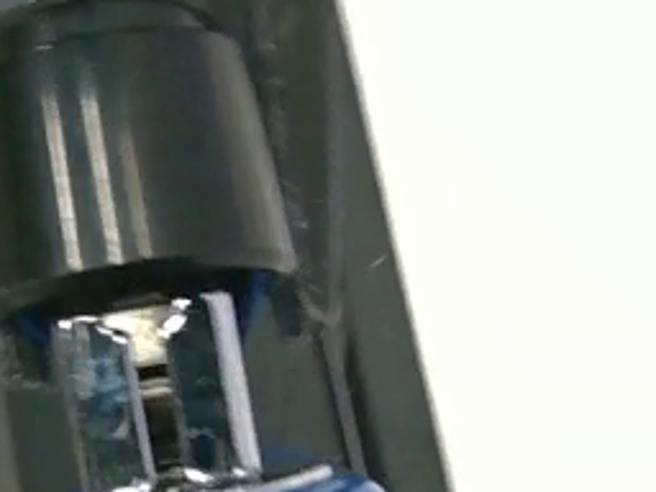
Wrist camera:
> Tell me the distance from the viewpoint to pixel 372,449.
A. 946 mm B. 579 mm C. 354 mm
C.
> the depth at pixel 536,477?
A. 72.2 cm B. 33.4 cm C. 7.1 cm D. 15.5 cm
B.
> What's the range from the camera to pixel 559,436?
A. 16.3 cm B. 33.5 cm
B.
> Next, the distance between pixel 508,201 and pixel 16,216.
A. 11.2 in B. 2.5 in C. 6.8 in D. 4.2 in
A.
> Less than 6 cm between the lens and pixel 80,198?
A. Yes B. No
B.
